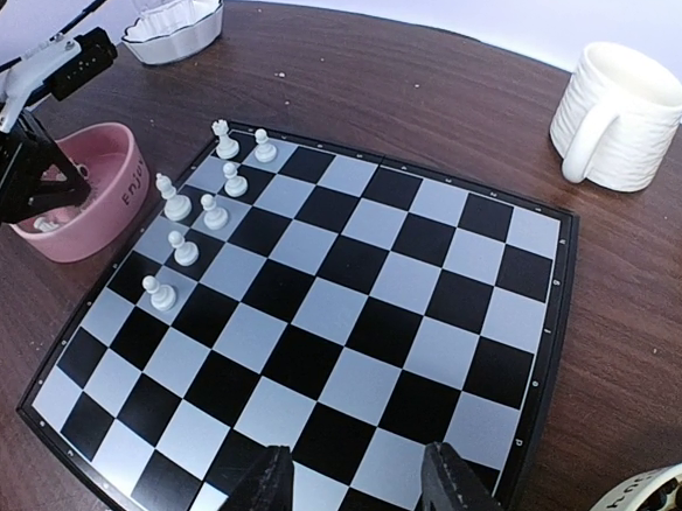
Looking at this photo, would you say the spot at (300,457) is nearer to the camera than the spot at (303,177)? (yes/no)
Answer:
yes
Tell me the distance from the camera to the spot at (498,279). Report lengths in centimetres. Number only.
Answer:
21
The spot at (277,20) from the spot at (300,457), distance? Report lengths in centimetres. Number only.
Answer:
51
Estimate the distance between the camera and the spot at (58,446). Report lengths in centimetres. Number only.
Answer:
17
